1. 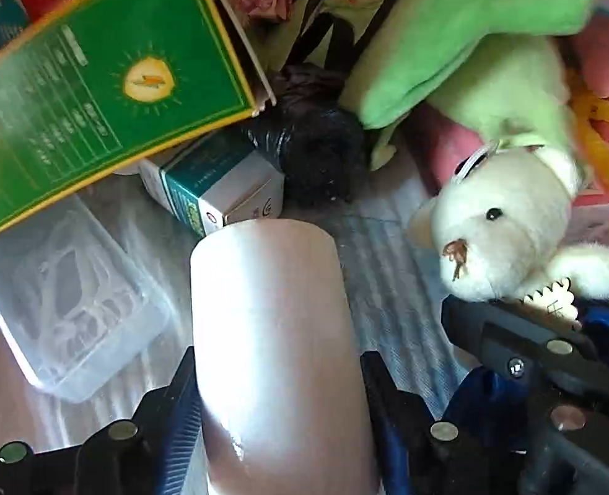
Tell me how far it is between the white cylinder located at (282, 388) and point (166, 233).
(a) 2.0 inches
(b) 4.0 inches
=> (b)
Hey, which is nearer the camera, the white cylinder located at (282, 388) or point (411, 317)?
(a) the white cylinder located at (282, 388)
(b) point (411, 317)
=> (a)
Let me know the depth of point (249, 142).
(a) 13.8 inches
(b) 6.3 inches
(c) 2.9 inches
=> (b)
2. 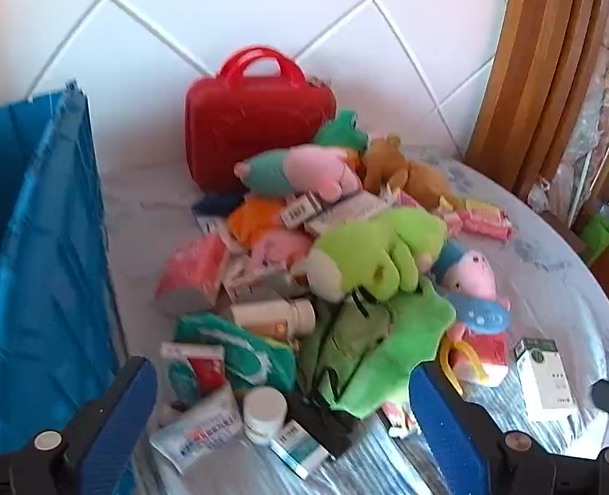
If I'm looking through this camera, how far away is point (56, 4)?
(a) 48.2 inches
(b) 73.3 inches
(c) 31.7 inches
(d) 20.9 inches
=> (d)
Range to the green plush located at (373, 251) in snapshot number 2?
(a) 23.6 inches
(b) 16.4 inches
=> (b)
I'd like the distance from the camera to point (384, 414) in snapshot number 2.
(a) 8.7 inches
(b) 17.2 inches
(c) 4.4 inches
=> (b)
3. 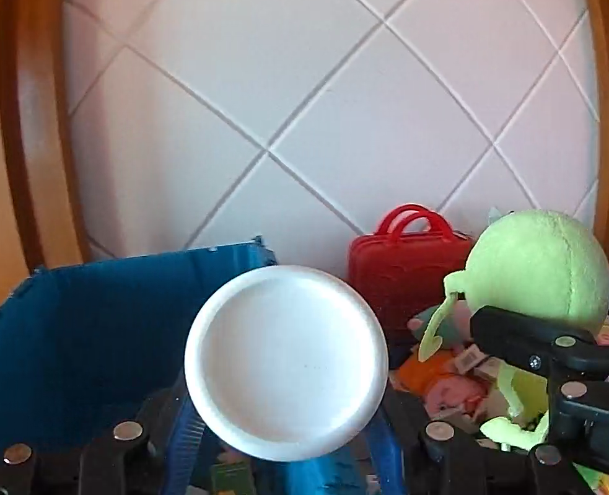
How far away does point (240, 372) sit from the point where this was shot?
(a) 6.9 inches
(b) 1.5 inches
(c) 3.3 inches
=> (c)
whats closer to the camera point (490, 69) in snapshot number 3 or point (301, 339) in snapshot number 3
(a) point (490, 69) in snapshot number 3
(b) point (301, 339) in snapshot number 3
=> (b)
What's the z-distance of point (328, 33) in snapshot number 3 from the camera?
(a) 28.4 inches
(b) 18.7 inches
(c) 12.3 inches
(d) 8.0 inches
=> (a)
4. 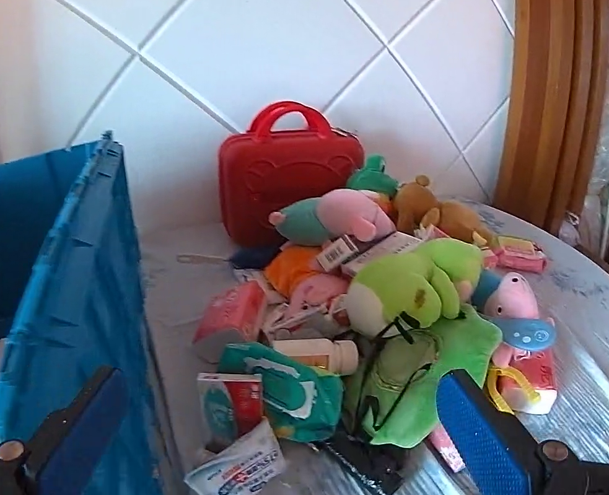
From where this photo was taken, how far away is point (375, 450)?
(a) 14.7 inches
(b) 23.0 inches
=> (a)
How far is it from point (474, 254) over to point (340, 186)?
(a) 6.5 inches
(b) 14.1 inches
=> (b)
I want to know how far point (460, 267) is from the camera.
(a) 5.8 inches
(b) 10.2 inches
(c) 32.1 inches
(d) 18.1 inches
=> (d)
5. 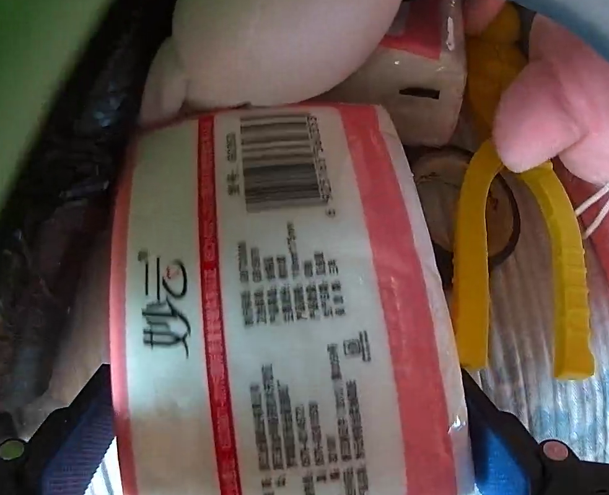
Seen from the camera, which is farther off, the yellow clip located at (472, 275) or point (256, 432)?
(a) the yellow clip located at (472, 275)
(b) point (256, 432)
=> (a)
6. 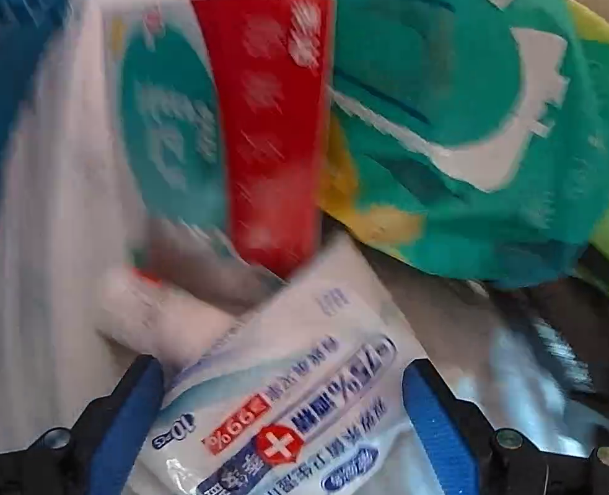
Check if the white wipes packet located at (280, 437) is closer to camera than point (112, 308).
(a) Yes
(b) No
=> (a)
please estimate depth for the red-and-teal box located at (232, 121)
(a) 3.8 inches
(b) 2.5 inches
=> (a)
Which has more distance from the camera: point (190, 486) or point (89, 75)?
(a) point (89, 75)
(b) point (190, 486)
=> (a)
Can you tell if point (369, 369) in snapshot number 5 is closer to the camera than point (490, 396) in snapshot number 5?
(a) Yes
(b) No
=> (a)
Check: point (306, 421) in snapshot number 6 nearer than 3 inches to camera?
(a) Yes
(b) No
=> (b)
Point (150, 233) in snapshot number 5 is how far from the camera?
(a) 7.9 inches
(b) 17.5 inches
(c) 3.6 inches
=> (c)
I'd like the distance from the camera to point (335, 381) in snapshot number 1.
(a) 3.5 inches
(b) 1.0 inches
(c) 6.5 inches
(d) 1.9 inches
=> (a)
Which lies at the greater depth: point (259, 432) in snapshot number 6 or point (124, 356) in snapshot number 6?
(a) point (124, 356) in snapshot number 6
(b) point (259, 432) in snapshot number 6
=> (a)
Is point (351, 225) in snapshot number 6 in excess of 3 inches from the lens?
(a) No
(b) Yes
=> (b)
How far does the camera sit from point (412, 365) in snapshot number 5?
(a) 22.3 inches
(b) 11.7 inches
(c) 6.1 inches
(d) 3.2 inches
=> (d)
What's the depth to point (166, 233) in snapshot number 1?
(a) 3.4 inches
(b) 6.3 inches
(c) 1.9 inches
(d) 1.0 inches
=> (b)
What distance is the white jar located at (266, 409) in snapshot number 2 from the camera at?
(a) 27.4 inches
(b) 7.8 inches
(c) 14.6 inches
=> (c)
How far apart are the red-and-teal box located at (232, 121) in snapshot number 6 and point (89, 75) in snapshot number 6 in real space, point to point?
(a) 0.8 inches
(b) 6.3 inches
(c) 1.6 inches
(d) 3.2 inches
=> (b)
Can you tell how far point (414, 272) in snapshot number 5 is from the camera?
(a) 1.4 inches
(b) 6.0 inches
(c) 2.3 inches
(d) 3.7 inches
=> (d)
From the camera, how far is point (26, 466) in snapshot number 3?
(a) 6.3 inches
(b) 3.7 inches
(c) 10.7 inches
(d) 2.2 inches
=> (d)
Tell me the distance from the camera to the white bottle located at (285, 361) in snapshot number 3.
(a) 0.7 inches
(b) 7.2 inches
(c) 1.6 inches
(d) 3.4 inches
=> (d)
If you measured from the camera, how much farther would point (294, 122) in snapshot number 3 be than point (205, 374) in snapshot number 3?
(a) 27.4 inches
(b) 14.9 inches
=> (a)
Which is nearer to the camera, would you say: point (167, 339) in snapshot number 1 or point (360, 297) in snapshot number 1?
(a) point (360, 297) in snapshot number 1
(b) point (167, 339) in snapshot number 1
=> (b)
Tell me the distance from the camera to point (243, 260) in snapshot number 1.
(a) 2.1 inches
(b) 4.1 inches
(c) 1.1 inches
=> (b)
